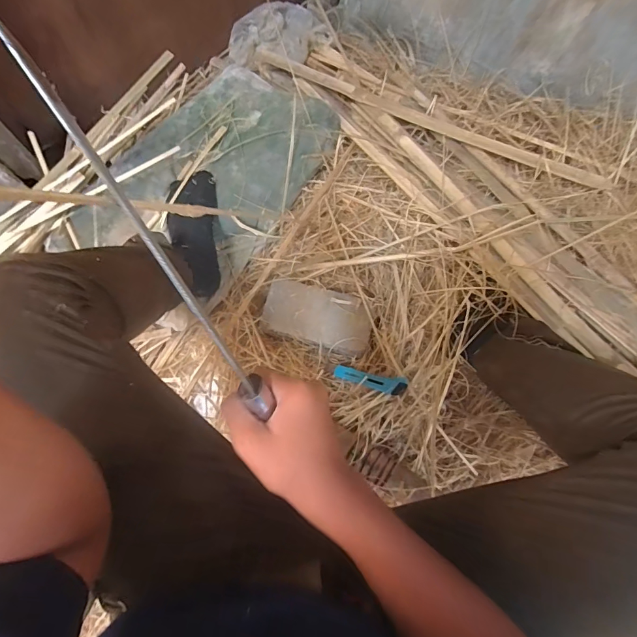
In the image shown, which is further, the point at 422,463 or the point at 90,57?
the point at 90,57

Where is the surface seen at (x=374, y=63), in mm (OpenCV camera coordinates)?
(136, -615, 942)

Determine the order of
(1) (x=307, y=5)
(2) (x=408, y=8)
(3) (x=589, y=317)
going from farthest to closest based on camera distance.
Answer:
(1) (x=307, y=5) > (2) (x=408, y=8) > (3) (x=589, y=317)

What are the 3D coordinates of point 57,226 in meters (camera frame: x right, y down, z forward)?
(-0.490, -0.172, 0.733)

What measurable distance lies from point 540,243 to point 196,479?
642mm

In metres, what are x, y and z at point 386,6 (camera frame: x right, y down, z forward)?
(0.159, -0.734, 0.920)

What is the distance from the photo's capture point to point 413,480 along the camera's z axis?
605 millimetres

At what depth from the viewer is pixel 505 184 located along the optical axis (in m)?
0.730

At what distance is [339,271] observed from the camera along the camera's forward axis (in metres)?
0.789

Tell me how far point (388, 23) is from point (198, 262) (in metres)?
0.745

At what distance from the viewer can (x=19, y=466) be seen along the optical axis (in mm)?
214

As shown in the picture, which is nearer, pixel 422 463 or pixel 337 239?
pixel 422 463

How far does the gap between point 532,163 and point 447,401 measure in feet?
1.467

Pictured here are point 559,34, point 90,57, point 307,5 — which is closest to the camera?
point 559,34

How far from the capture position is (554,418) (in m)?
0.467

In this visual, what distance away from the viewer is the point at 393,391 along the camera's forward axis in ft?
2.092

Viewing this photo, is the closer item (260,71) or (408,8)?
(408,8)

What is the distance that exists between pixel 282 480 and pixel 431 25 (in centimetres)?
99.1

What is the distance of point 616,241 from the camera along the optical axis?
2.106 ft

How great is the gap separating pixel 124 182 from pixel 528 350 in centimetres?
74.9

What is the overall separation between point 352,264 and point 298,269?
0.366 feet

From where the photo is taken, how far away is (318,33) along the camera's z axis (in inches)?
37.75

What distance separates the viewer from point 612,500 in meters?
0.330
